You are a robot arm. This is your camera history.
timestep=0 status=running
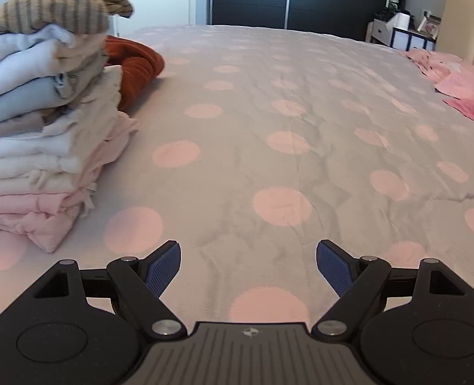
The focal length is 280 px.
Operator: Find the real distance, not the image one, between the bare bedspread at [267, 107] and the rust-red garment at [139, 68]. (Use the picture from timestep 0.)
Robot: approx 278 mm
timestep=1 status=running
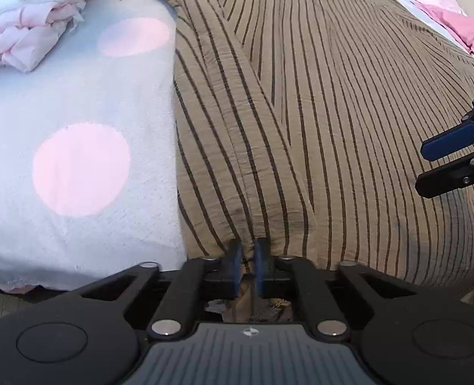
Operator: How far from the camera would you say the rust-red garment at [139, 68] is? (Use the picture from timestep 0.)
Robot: The depth is 505 mm.
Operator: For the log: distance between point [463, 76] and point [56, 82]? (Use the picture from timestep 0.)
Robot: It's about 1350 mm.
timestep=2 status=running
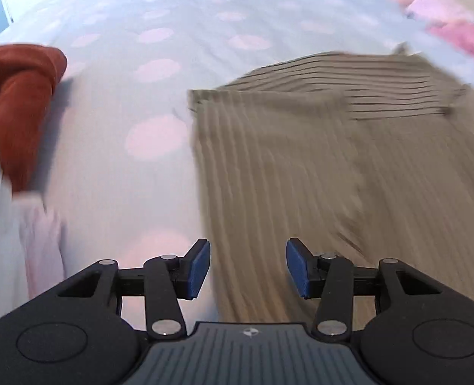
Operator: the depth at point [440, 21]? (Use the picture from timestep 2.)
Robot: 600 mm, roughly.
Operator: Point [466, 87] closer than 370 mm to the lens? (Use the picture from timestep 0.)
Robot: no
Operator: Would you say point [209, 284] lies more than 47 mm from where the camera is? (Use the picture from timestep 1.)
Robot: yes
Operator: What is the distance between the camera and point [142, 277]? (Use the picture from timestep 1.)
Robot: Close to 83 mm.
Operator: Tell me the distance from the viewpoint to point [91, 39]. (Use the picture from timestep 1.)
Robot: Maybe 220 mm.
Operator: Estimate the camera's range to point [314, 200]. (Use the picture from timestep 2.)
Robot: About 243 mm from the camera.
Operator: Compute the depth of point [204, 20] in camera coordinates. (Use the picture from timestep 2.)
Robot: I'd estimate 502 mm.
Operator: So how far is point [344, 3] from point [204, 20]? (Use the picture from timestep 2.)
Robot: It comes to 425 mm.
